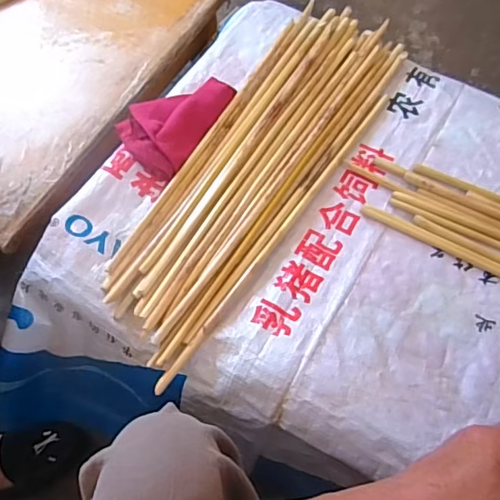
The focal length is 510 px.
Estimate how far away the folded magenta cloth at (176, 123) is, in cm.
61.1
